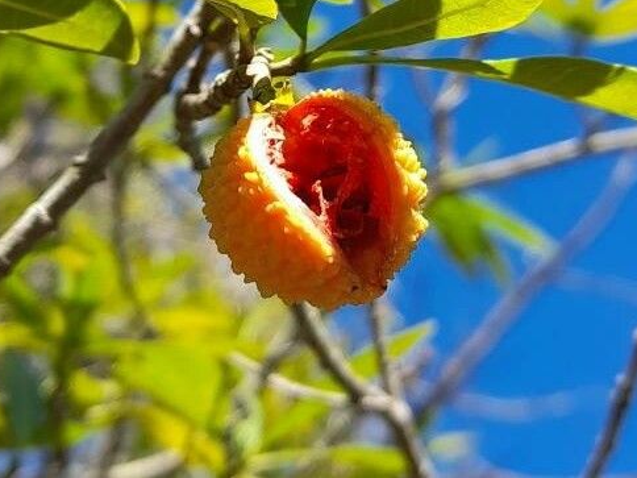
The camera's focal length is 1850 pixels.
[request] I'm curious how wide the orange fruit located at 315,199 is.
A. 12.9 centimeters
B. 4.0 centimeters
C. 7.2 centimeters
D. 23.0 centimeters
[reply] B
